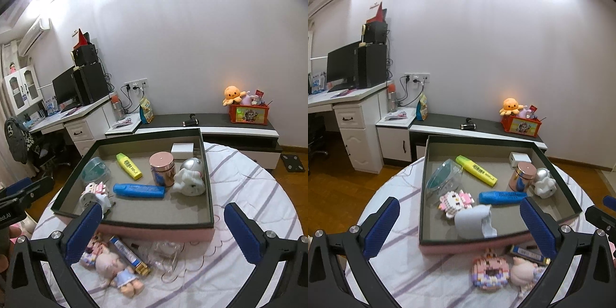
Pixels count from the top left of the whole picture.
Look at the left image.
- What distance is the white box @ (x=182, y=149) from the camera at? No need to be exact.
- 0.32 m
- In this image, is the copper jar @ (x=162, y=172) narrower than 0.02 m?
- no
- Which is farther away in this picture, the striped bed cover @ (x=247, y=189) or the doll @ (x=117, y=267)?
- the striped bed cover
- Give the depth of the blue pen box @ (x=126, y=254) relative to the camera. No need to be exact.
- 0.17 m
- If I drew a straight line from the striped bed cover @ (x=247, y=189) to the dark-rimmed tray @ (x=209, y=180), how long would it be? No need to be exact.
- 0.10 m
